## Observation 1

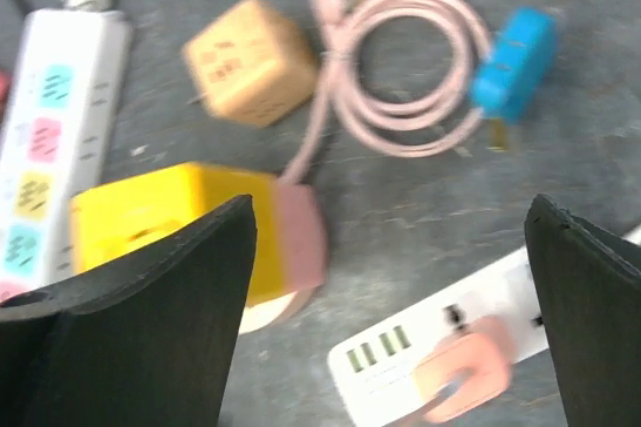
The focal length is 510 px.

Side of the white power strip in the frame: left.
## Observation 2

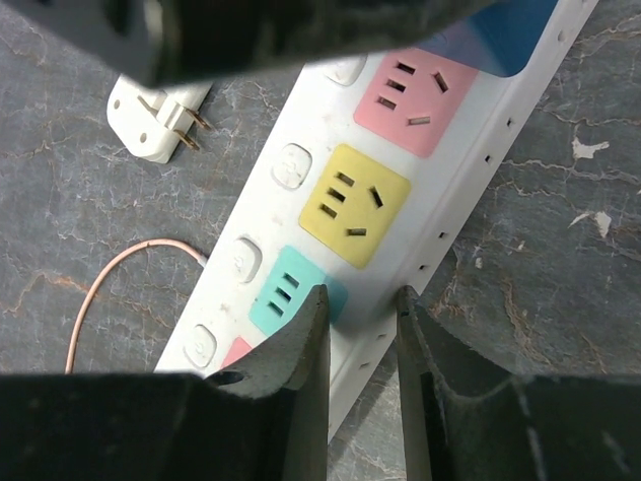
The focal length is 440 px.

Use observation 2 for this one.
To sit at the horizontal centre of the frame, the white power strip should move left.
